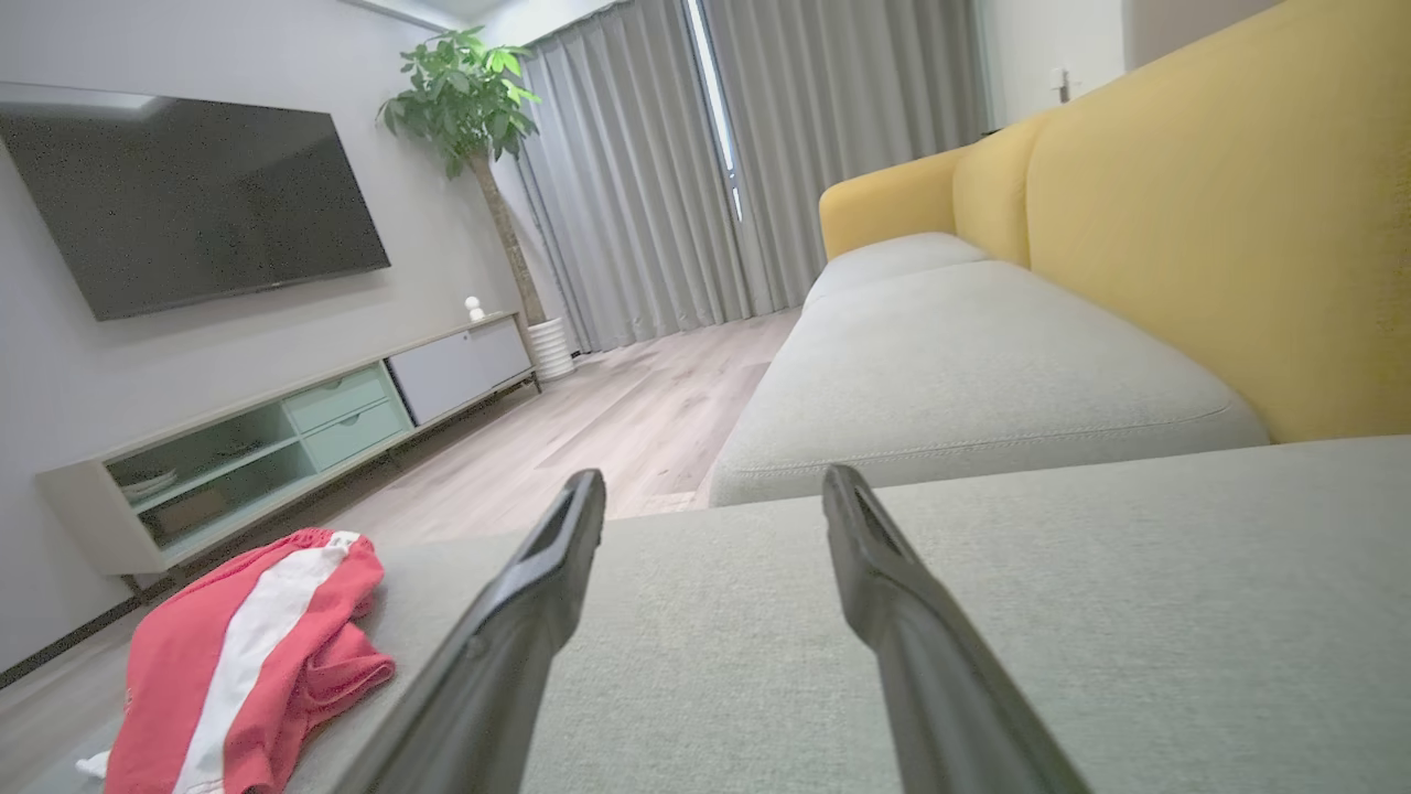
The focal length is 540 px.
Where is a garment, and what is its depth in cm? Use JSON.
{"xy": [251, 663], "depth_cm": 31.9}
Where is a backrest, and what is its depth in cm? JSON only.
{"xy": [1217, 207], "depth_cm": 54.5}
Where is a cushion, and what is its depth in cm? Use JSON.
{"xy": [962, 373], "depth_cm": 63.2}
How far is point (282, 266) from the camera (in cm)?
211.6
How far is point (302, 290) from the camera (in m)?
2.25
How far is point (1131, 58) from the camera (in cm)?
129.2
